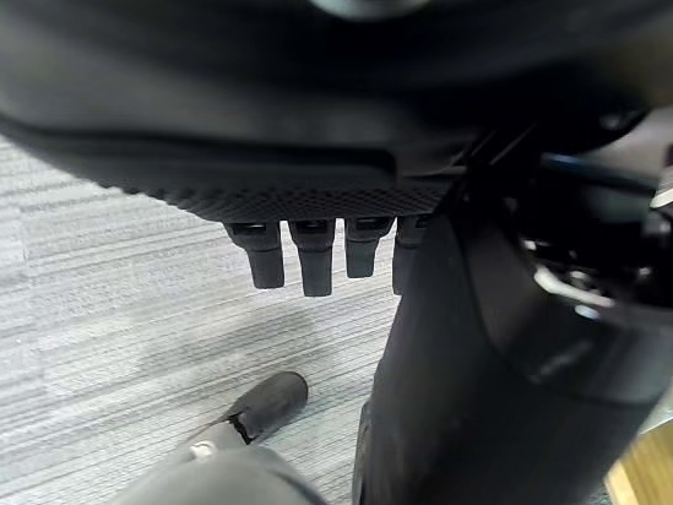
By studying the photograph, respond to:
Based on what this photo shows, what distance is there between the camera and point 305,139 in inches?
2.24

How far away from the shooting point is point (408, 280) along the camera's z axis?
2.91 inches

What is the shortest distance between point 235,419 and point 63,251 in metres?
0.323

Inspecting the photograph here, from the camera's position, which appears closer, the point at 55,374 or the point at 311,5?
the point at 311,5

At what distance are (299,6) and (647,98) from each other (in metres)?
0.049

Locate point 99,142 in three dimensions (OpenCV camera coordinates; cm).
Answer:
(-3.5, -1.6, 5.5)

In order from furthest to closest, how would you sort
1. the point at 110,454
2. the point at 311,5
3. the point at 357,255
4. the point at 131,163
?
1. the point at 110,454
2. the point at 357,255
3. the point at 131,163
4. the point at 311,5

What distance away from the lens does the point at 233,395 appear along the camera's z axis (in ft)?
1.686

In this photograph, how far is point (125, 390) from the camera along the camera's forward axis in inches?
19.27

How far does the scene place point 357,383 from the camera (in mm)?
557

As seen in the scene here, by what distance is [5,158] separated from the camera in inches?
20.33

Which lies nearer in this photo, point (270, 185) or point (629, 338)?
point (629, 338)

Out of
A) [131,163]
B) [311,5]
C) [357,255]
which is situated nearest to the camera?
[311,5]

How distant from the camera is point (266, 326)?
545 mm

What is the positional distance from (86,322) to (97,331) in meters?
0.018

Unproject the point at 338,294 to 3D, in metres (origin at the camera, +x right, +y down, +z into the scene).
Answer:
(0.004, 0.066, 0.581)

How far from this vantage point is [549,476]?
0.181 ft

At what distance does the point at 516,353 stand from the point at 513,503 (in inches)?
1.09

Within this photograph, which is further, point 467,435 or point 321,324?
point 321,324

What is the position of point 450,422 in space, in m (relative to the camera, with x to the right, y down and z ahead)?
(0.019, 0.028, 0.060)

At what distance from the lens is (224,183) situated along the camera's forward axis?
0.071 meters

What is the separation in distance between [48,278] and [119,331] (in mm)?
115

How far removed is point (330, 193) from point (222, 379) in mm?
501
